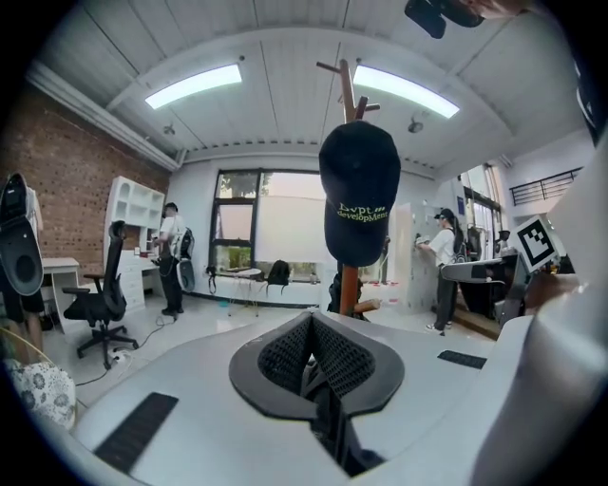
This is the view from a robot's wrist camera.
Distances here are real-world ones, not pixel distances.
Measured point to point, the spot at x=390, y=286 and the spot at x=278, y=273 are 1.89 metres apart.
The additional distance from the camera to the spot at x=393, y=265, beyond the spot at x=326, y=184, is 2.21 metres.
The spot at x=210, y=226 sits 2.41 metres from the camera.
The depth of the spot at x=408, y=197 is 2.44 metres.
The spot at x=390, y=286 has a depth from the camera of 2.13 metres.
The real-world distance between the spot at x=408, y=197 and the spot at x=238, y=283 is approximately 3.51 metres.
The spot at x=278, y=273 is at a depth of 2.35 metres.
